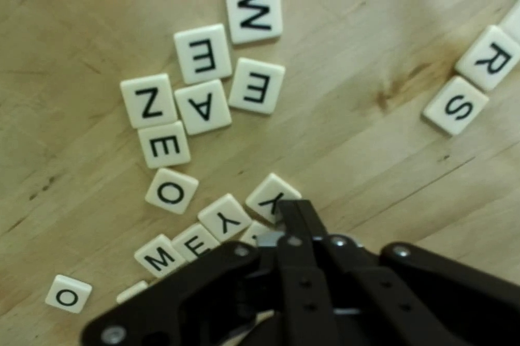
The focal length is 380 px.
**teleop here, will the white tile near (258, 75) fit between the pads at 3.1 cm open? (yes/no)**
yes

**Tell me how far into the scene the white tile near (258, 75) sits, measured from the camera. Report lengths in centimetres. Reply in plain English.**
Roughly 14.4 cm from the viewpoint.

